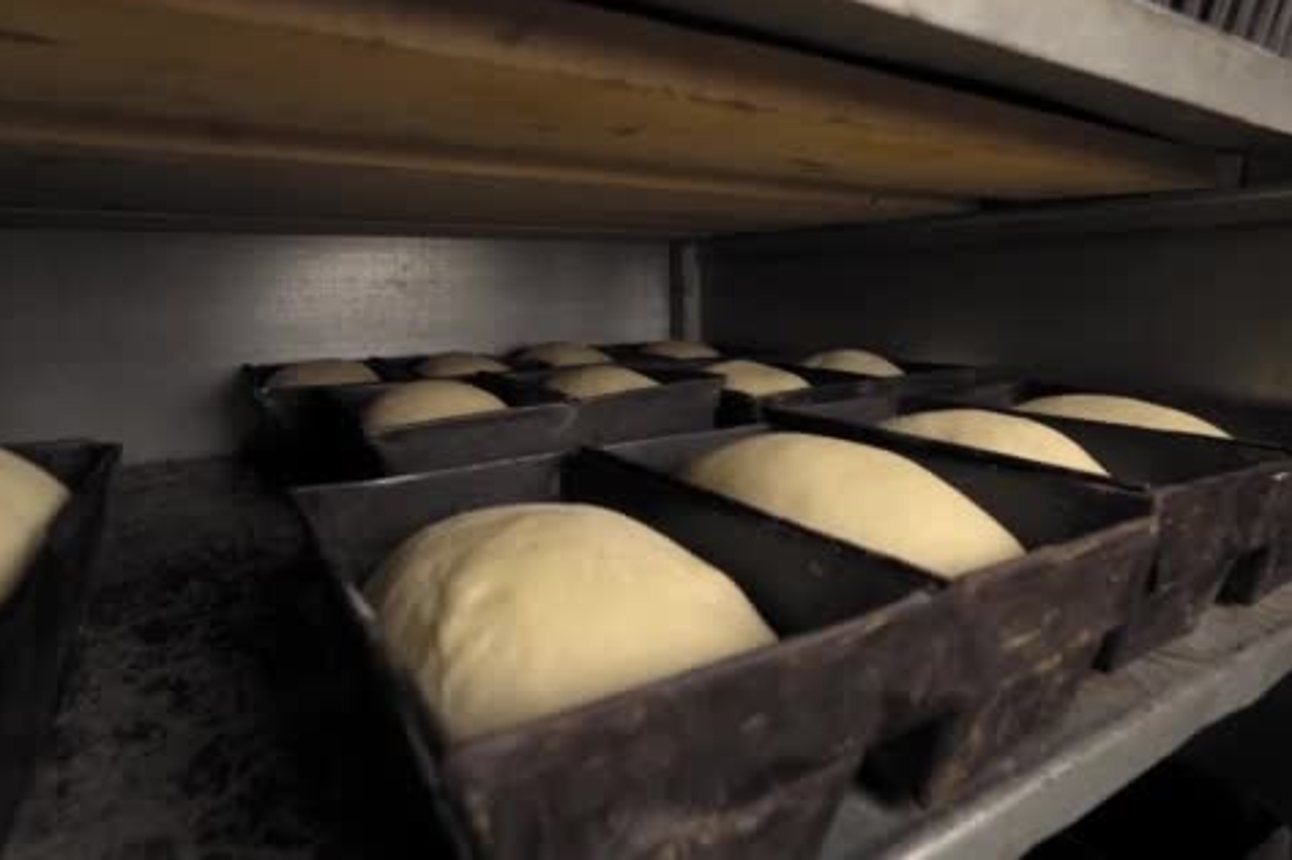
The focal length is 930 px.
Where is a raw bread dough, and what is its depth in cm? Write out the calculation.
Location: (550, 612)
Opposite edges: (381, 618), (752, 607)
Size in the image = √((752 - 381)² + (618 - 607)²) = 371 px
Actual size ≈ 12.5 cm
Distance = focal length × actual size / size in the image = 930 × 12.5 / 371 = 31.3 cm
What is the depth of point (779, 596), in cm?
34.6
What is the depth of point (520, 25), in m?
0.31
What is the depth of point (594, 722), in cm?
21.7
